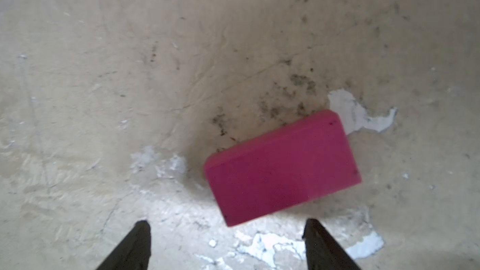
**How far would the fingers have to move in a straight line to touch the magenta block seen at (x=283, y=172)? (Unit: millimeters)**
35

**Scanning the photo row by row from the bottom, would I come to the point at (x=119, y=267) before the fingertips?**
yes

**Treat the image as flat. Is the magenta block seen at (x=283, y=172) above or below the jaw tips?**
above

